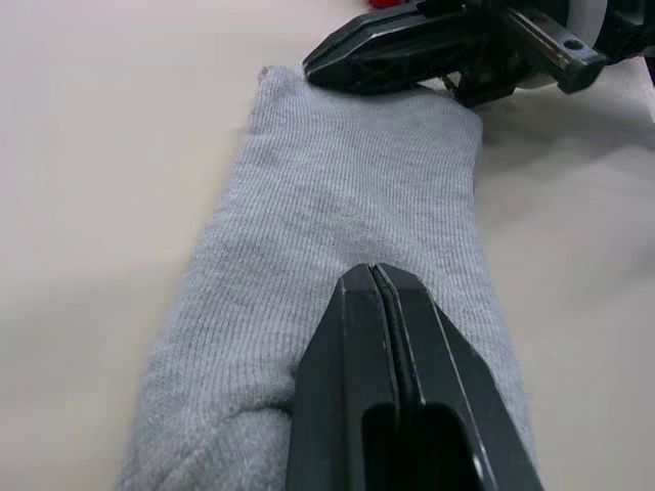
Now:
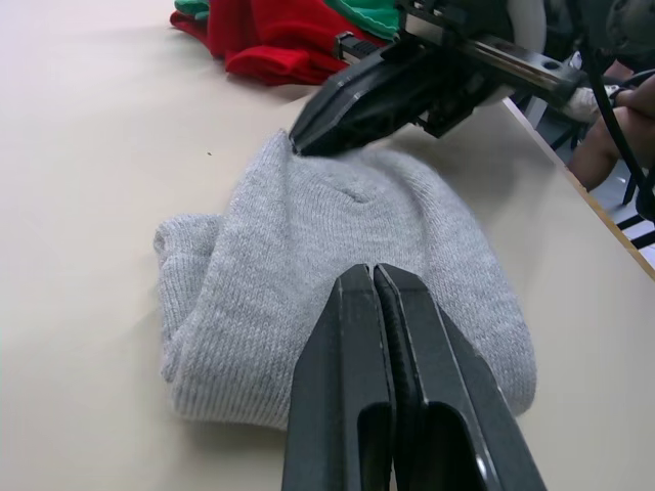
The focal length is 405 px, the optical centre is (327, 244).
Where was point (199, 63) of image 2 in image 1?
out of view
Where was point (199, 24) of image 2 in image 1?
out of view
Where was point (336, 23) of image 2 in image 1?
out of view
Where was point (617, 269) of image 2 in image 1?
out of view
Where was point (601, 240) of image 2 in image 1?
out of view
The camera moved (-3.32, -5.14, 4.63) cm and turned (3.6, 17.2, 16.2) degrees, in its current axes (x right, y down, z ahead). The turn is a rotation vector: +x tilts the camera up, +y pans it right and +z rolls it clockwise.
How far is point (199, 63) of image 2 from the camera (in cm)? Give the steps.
In image 1: out of view, so can't triangulate
Depth: about 26.9 cm
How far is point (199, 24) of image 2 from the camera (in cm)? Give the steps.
In image 1: out of view, so can't triangulate
Depth: about 30.8 cm
